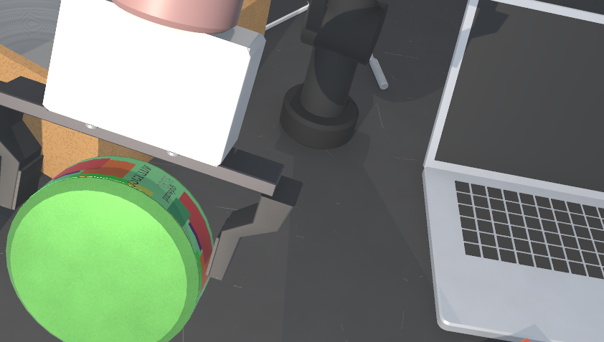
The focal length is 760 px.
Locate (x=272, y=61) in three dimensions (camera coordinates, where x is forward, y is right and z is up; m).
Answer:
(0.979, -0.038, 0.141)

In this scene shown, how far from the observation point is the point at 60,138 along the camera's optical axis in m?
0.710

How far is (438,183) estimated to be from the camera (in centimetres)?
84.6

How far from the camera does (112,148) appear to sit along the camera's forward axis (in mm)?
715

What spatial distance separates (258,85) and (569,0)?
0.647 meters

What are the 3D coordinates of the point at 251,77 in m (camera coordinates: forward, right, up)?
(0.301, -0.020, 0.037)

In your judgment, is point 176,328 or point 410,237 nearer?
point 176,328

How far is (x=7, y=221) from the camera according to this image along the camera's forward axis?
701 mm

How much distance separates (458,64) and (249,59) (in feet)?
1.915

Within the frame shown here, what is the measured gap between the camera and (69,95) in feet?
0.961

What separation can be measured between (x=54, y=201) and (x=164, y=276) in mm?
54

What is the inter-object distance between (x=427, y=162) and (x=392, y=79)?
0.591 feet

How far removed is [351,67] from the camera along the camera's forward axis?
32.20 inches

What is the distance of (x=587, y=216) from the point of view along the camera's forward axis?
85.4cm

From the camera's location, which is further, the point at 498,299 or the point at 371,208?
the point at 371,208

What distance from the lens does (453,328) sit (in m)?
0.705

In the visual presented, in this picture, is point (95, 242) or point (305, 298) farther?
point (305, 298)
